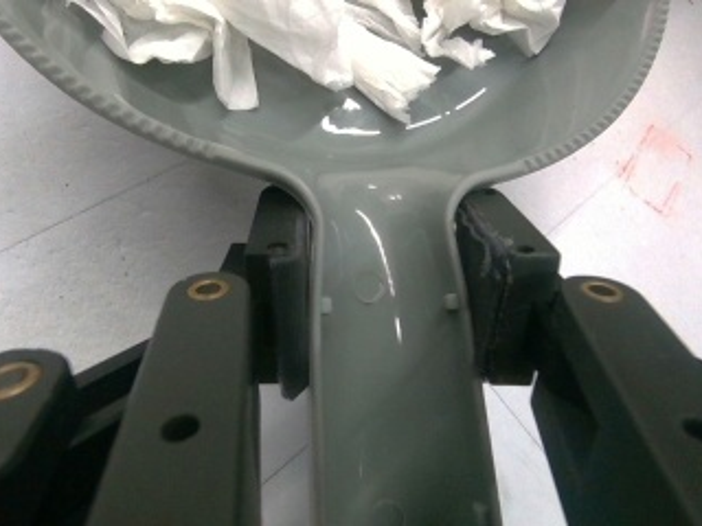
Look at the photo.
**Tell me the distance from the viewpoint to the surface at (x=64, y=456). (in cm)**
Close to 5.6 centimeters.

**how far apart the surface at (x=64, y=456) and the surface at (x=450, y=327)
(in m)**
The distance is about 0.061 meters.

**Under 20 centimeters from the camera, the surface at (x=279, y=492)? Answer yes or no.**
yes

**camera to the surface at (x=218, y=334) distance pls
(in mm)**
The depth is 65 millimeters.

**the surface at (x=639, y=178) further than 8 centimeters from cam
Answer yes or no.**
yes

